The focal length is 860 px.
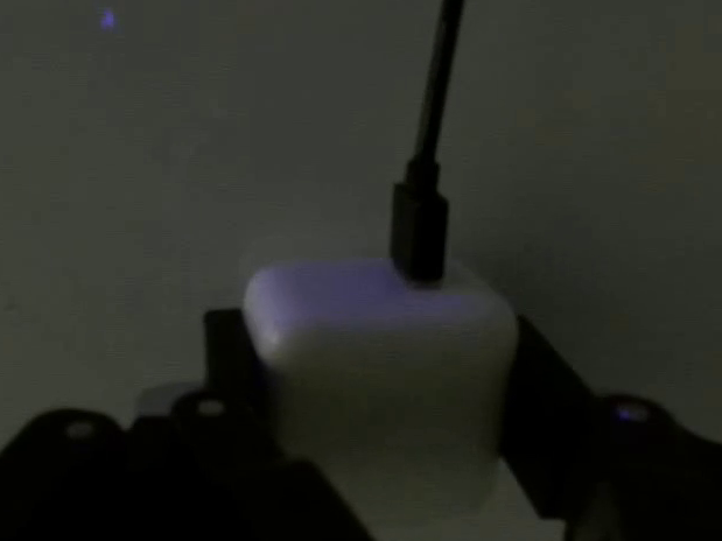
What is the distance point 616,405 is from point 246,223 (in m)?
0.07

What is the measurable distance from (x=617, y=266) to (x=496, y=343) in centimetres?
4.4

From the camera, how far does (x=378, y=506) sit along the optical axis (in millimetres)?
158

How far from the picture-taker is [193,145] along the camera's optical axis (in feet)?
0.54

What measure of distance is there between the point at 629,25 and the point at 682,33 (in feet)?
0.03

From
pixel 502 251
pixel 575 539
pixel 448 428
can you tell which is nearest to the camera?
pixel 575 539

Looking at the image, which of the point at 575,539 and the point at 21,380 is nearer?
the point at 575,539

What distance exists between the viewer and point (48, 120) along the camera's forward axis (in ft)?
0.52

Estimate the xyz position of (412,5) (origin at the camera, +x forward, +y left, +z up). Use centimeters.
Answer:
(16.3, -0.9, 4.9)

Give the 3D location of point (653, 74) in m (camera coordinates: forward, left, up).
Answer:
(0.174, -0.055, 0.037)

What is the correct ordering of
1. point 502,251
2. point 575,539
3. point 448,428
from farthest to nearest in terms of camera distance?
1. point 502,251
2. point 448,428
3. point 575,539

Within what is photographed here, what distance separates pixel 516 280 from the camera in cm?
18.2

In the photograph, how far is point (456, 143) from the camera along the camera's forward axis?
17.2 cm

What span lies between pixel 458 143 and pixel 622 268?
0.04 metres

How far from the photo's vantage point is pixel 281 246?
17.2 cm

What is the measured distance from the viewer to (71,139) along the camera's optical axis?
0.523ft

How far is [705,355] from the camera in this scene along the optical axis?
19.2cm

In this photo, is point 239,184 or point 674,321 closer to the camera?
point 239,184

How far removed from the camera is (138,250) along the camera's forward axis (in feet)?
0.55

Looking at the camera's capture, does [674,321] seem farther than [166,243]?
Yes

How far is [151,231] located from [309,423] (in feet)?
0.17

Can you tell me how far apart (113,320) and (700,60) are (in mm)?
125

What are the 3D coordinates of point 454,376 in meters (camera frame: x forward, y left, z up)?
(0.152, -0.016, -0.018)
